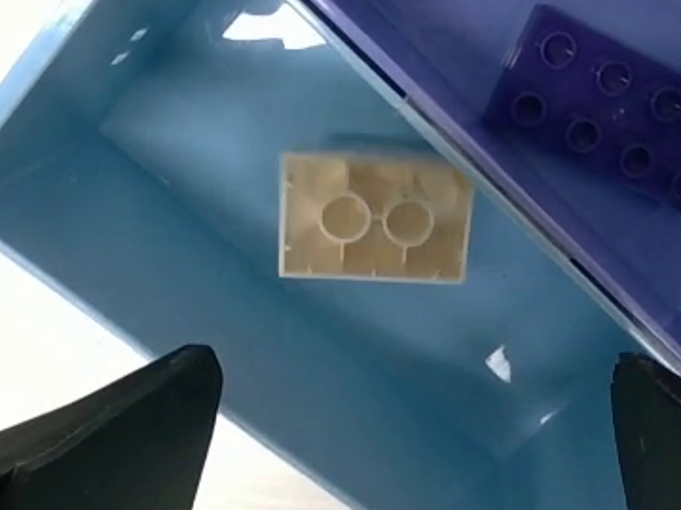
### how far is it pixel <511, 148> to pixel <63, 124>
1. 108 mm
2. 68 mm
1

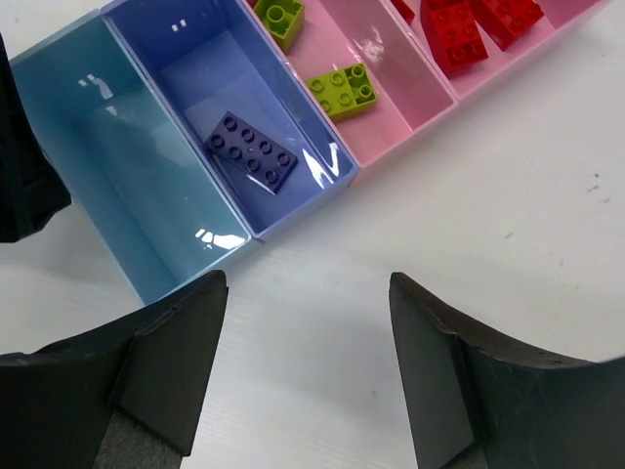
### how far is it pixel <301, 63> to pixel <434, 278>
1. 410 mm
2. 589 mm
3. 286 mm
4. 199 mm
4

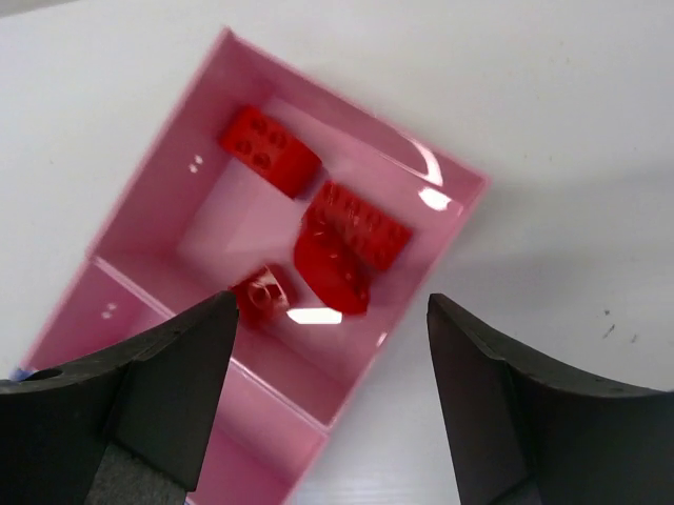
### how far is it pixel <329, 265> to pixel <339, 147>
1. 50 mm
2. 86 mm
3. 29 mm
2

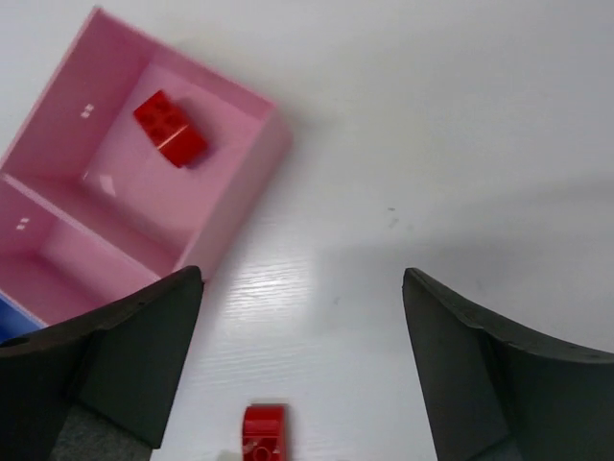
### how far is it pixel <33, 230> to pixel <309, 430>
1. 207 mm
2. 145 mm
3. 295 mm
3

